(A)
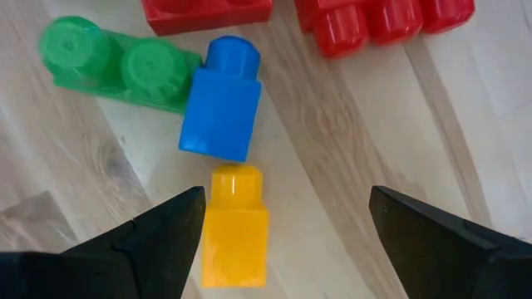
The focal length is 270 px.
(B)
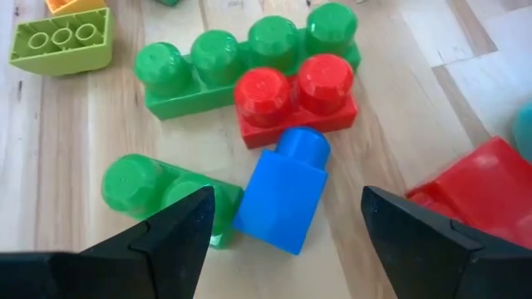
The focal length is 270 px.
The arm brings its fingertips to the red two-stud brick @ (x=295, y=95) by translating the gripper 4 mm right, 35 mm up and 46 mm forward.
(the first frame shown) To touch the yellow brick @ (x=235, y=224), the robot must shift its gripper 25 mm left, 19 mm down and 9 mm forward.
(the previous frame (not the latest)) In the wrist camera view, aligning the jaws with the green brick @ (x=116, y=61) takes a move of 76 mm left and 53 mm up.
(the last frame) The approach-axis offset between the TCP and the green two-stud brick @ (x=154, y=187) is 12 mm.
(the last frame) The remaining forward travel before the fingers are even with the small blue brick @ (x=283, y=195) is 8 mm.
